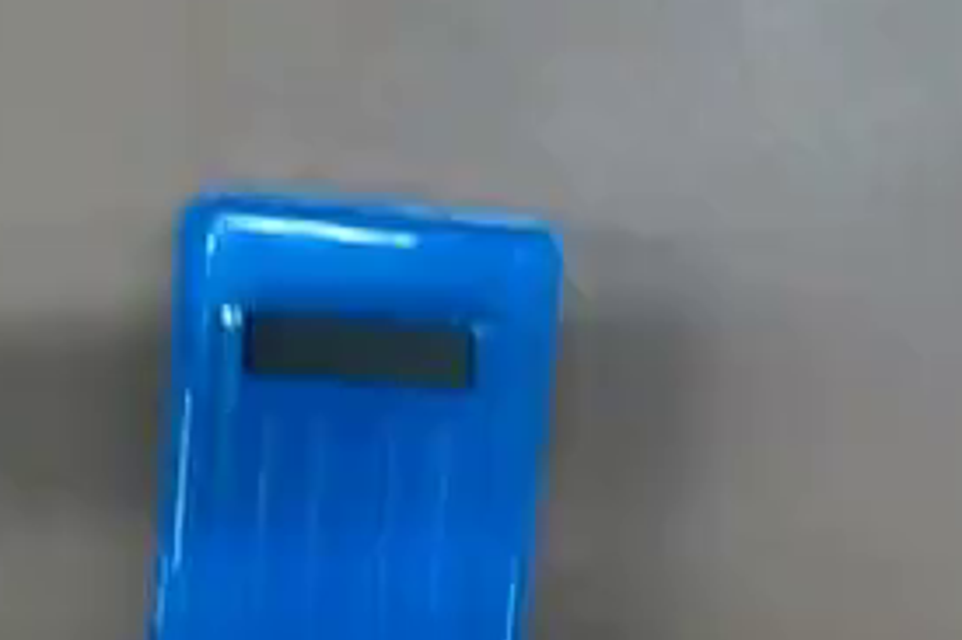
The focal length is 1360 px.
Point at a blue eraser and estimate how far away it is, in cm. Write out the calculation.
Position in the image: (362, 347)
Edge pixels: (158, 574), (527, 604)
Size in pixels = √((527 - 158)² + (604 - 574)²) = 370 px
True size ≈ 5.0 cm
Distance = focal length × true size / size in pixels = 1360 × 5.0 / 370 = 18.4 cm
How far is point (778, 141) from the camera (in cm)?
21.1
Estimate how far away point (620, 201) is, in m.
0.212
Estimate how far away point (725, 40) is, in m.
0.210
